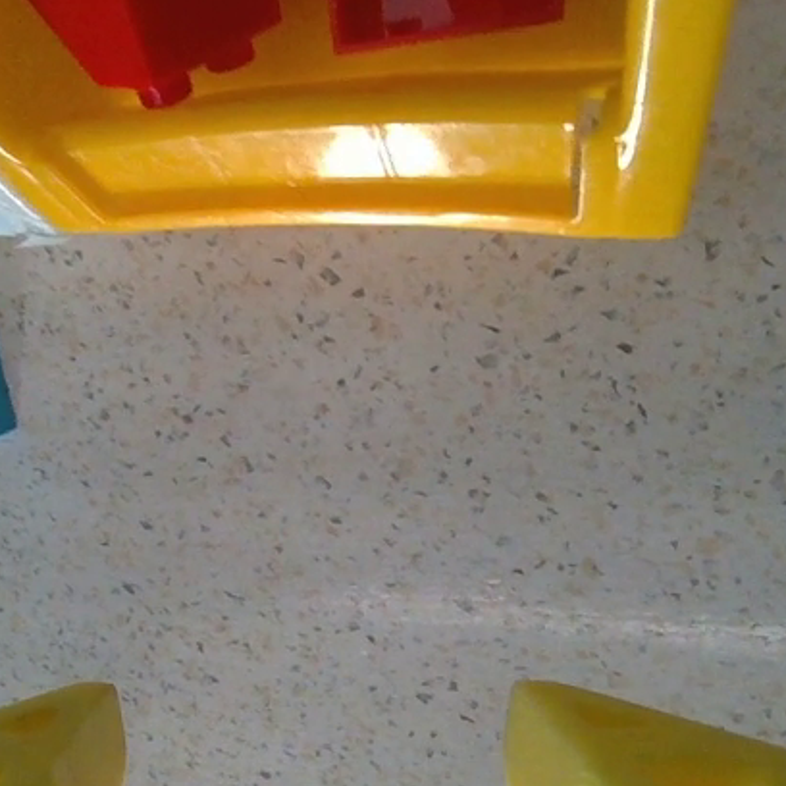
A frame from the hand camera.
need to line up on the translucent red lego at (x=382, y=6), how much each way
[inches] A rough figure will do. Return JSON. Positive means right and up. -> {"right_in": 0, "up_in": 3}
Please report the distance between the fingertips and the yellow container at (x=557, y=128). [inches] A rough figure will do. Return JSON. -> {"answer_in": 3}
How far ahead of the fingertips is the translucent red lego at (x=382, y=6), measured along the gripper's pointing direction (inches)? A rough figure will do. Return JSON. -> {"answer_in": 2}
